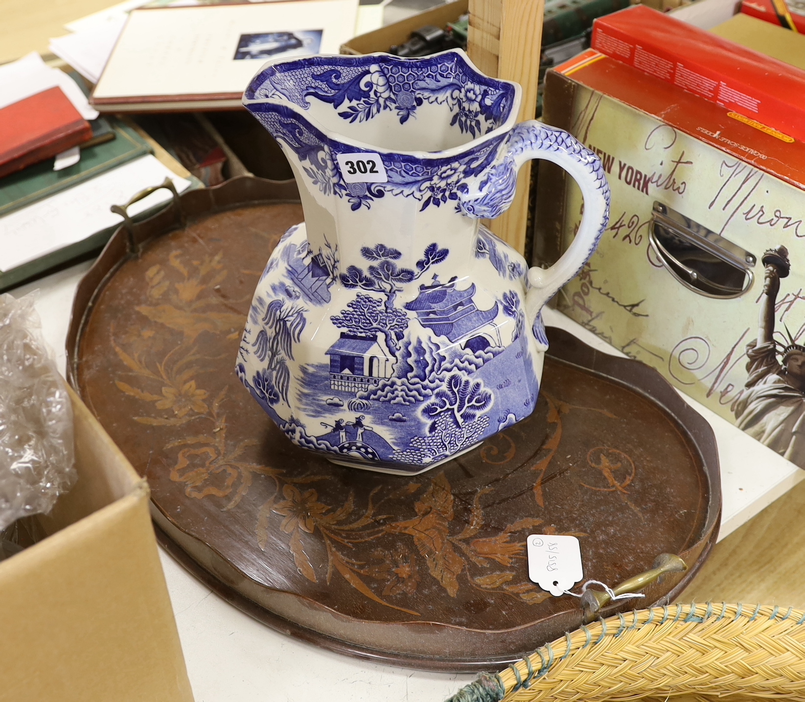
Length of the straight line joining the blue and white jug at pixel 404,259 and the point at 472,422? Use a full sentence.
A straight line from the blue and white jug at pixel 404,259 to the point at 472,422 would be 13.7 cm long.
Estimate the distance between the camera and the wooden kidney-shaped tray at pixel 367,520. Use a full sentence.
Judging by eye, the wooden kidney-shaped tray at pixel 367,520 is 96.4 cm from the camera.
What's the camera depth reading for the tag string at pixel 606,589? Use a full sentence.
From where the picture was taken, the tag string at pixel 606,589 is about 89.1 cm away.
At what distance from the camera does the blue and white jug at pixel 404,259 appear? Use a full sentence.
The distance from the camera to the blue and white jug at pixel 404,259 is 88.2 cm.
